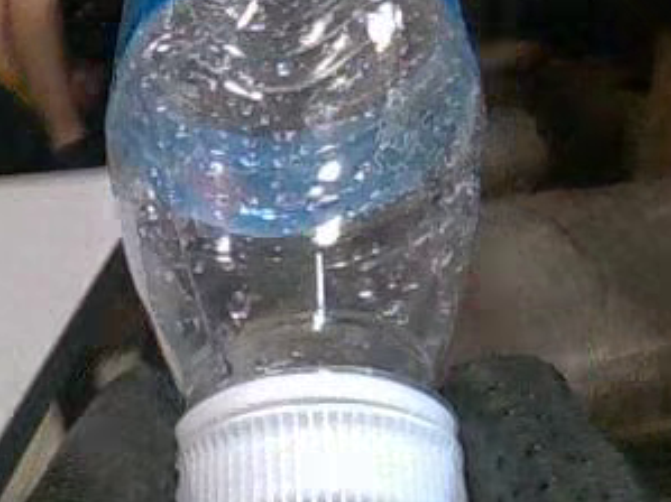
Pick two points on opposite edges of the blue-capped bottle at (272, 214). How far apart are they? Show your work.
Actual size ≈ 4.3 cm
Endpoints: (124, 214), (474, 214)
Size in pixels = 474 - 124 = 350 px
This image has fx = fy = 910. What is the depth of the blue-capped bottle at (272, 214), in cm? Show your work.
Depth = focal length · actual size / size in pixels = 910 · 4.3 / 350 = 11.2 cm
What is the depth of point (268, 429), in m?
0.080
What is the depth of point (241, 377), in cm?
9.0
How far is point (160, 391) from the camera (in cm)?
9.9
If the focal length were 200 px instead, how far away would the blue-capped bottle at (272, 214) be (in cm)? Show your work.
Depth = focal length · actual size / size in pixels = 200 · 4.3 / 350 = 2.5 cm
